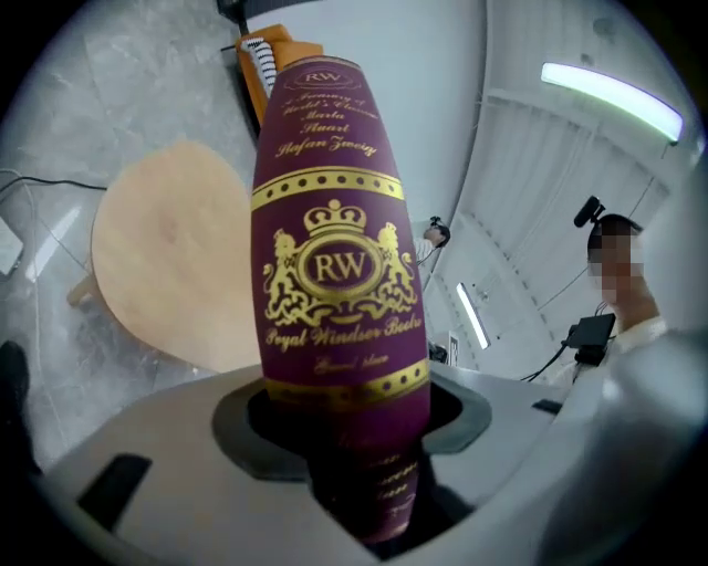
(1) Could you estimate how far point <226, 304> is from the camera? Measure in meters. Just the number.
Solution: 0.35
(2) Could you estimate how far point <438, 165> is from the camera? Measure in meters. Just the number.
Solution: 1.97
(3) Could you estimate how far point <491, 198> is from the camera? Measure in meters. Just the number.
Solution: 1.89
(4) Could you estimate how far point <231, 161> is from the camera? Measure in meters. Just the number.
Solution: 0.90
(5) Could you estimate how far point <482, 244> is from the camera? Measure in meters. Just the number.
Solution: 2.08
